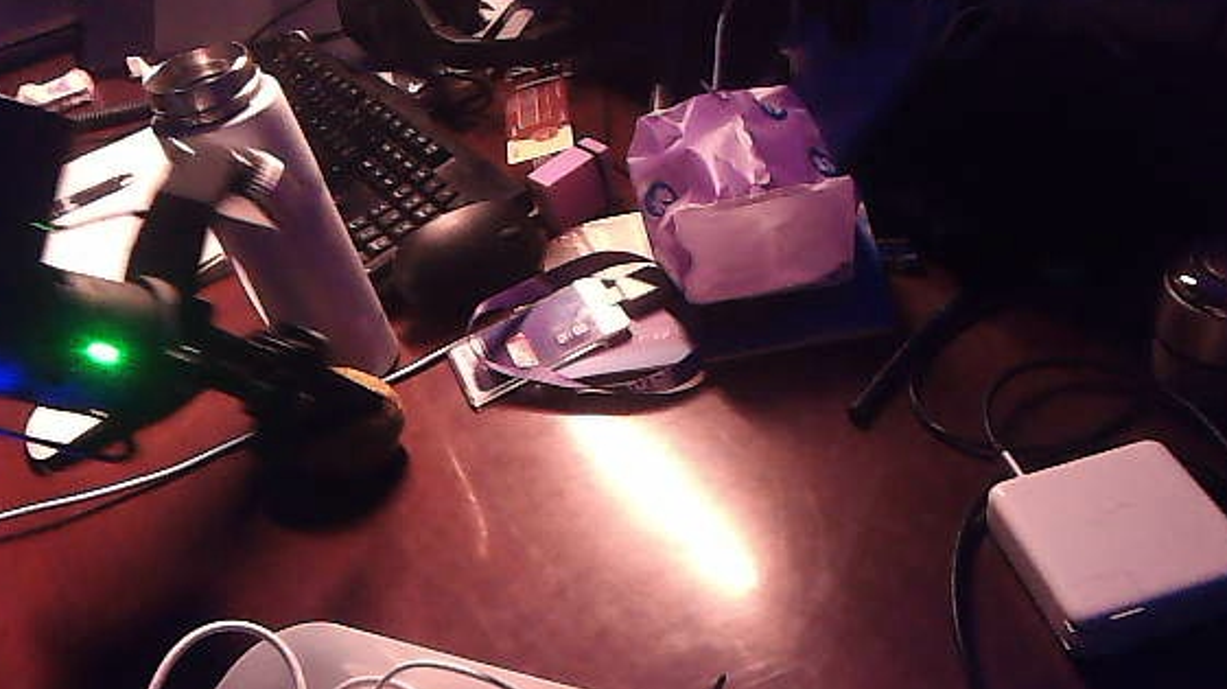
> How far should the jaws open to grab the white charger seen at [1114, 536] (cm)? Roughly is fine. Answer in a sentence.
The breadth of the white charger seen at [1114, 536] is about 8 cm.
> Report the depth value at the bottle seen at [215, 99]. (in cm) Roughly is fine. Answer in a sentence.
Relative to the camera, the bottle seen at [215, 99] sits at a depth of 50 cm.
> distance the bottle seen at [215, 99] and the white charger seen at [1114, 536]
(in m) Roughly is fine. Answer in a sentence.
The real-world distance between the bottle seen at [215, 99] and the white charger seen at [1114, 536] is approximately 0.46 m.
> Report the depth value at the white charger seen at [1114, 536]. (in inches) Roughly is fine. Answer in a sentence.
The z-distance from the camera to the white charger seen at [1114, 536] is 16 in.
